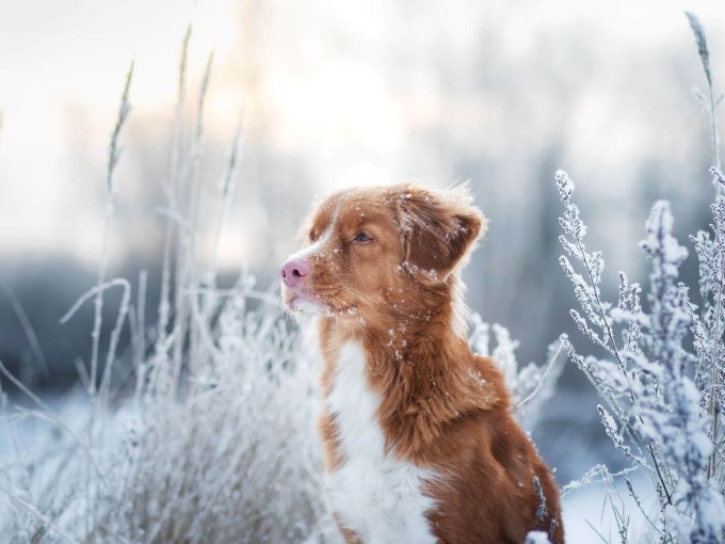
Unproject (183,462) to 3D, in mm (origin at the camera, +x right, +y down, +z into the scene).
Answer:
(-796, 848, 3267)

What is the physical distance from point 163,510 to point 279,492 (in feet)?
2.02

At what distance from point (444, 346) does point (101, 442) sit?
163 cm

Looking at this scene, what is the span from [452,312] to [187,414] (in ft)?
4.71

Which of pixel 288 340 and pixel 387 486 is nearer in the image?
pixel 387 486

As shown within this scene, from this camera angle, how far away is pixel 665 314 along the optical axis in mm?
1423

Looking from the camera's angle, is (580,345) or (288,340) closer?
(288,340)

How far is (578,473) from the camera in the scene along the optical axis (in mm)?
7611

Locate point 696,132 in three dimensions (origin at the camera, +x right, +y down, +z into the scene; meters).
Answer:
(5.37, -2.24, 11.84)

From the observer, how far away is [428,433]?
2468mm

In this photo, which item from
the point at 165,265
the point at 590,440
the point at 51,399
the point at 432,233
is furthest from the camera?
the point at 51,399

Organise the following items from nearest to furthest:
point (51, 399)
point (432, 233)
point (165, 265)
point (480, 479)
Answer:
point (480, 479), point (432, 233), point (165, 265), point (51, 399)

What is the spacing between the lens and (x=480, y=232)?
2.88 meters

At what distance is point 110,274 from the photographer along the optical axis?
1183 centimetres

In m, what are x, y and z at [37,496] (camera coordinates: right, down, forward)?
(-1.49, 1.03, 3.35)

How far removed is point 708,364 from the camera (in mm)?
2626

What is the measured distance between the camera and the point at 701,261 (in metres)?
2.67

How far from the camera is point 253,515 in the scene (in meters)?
3.35

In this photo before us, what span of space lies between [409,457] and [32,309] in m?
11.0

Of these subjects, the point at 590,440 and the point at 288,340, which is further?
the point at 590,440

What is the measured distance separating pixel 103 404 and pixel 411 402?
59.9 inches

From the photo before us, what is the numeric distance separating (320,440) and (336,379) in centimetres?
25

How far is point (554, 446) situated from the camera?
8.33 metres
